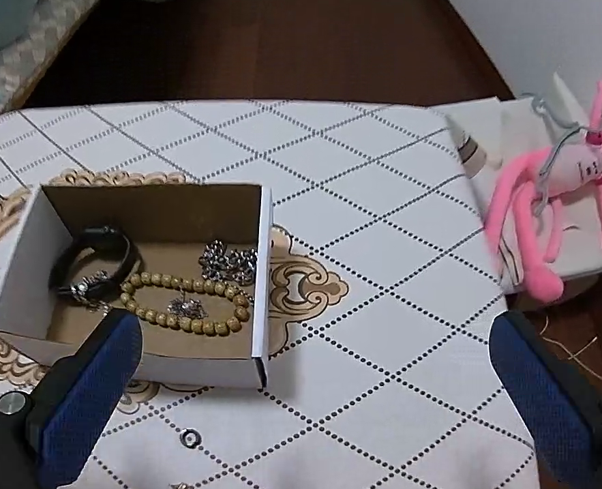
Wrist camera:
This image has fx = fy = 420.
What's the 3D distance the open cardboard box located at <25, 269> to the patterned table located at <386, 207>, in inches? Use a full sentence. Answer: A string stretched from the open cardboard box located at <25, 269> to the patterned table located at <386, 207> would measure 11.7 in.
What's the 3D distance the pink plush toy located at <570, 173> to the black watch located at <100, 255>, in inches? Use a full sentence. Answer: A string stretched from the pink plush toy located at <570, 173> to the black watch located at <100, 255> would measure 29.3 in.
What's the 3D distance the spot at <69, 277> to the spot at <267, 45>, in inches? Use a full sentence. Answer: A string stretched from the spot at <69, 277> to the spot at <267, 45> would measure 47.0 in.
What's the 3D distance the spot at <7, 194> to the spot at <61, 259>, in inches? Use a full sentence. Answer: A string stretched from the spot at <7, 194> to the spot at <61, 259> would measure 5.4 in.
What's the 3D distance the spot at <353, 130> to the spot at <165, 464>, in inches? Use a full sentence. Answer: A string stretched from the spot at <353, 130> to the spot at <165, 464> would measure 13.6 in.
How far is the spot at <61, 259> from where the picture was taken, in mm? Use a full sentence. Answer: The camera sees the spot at <61, 259> at a depth of 300 mm.
